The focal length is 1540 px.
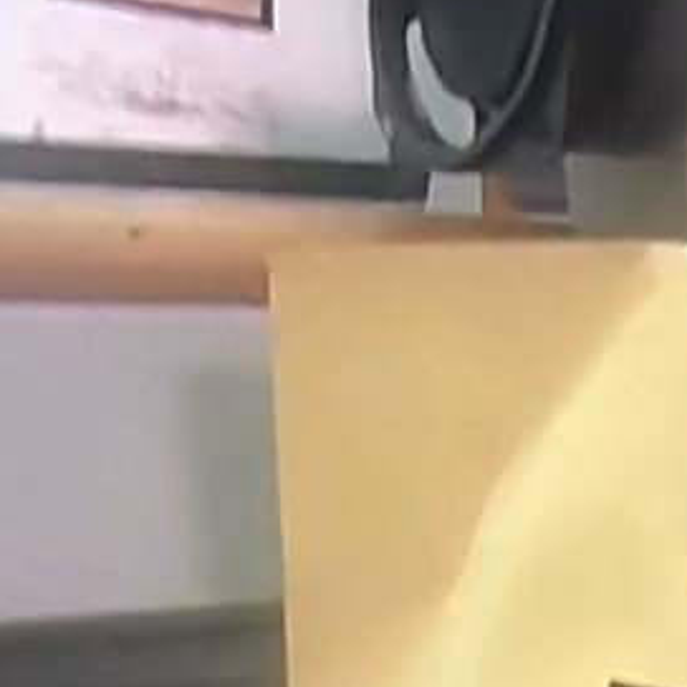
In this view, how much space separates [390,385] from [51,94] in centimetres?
9.4

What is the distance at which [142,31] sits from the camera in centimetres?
25.9

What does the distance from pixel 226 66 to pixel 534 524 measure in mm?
115

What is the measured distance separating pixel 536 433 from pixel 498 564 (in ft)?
0.055

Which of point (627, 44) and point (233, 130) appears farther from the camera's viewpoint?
point (233, 130)

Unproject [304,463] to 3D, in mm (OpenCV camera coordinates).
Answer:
(-4, 14, 178)

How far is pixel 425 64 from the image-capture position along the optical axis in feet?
0.723

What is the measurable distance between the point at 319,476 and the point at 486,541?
2.1 centimetres

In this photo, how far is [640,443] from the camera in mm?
182

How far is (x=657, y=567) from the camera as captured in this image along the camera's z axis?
0.581ft

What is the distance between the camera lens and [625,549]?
0.580ft

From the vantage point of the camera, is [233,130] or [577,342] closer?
[577,342]

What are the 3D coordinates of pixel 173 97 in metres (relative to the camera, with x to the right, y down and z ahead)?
(-0.028, -0.040, 0.256)

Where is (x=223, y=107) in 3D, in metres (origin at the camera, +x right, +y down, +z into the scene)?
(-0.020, -0.039, 0.258)

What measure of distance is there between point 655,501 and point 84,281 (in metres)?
0.079

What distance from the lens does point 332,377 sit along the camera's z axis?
0.589ft

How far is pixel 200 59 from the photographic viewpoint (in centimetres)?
26.1

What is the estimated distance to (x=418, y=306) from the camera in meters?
0.184

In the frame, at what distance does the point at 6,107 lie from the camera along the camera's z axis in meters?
0.243
